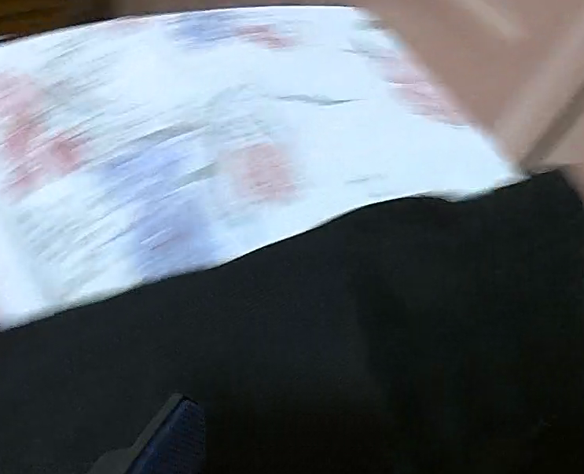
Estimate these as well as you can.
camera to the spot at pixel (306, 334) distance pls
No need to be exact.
0.21 m
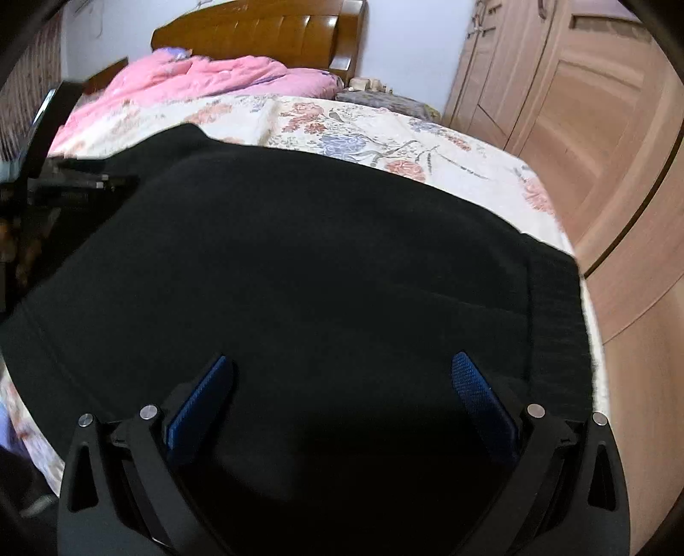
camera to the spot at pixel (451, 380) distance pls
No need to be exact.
0.11 m
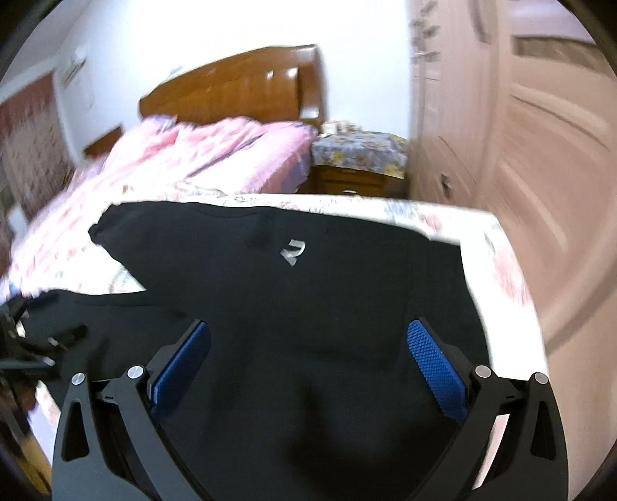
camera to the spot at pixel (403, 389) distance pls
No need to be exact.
0.17 m
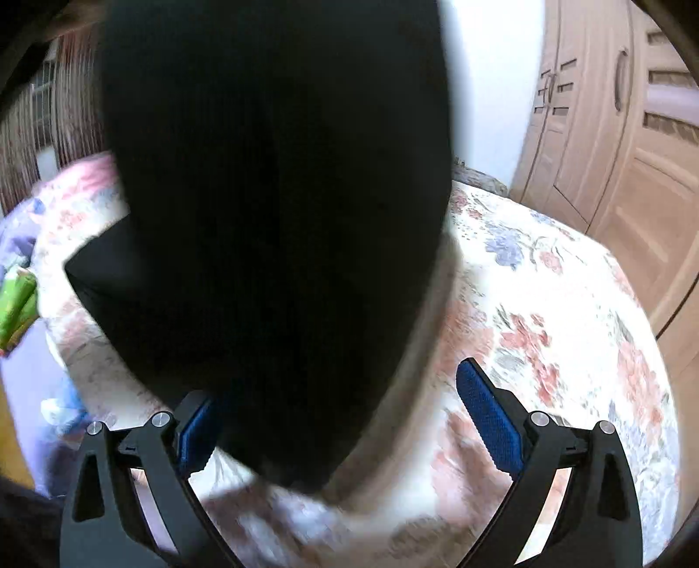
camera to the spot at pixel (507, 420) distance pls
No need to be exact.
0.07 m
